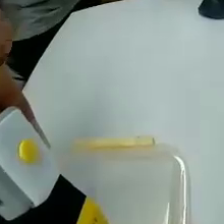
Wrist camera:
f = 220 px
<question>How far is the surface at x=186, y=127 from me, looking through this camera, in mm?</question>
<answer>226 mm.</answer>
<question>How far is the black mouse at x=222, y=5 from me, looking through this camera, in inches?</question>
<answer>13.1 in.</answer>
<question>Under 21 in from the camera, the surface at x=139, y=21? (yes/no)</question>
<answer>Yes.</answer>
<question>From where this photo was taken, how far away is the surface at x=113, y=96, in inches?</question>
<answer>11.4 in.</answer>
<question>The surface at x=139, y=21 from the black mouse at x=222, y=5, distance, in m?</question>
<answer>0.163 m.</answer>
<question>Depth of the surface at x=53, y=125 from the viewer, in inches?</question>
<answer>11.6 in.</answer>
